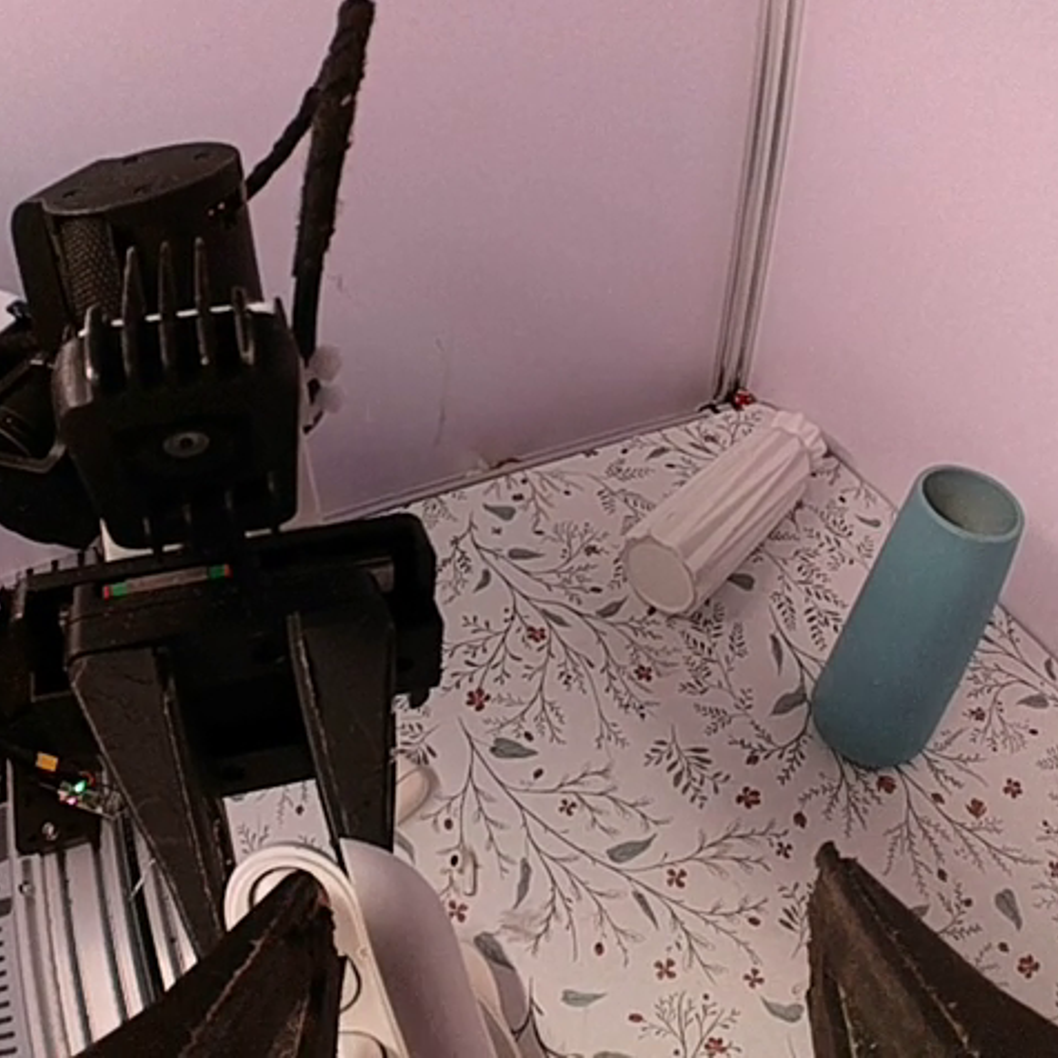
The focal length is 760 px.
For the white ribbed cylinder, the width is 78 millimeters.
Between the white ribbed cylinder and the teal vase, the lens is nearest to the teal vase.
